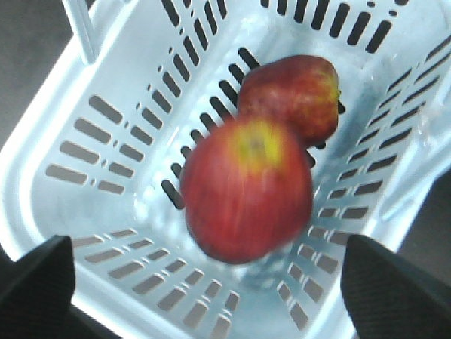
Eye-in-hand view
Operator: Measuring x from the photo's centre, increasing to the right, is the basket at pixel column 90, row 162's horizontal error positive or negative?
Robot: negative
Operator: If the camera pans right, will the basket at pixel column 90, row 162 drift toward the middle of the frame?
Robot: no
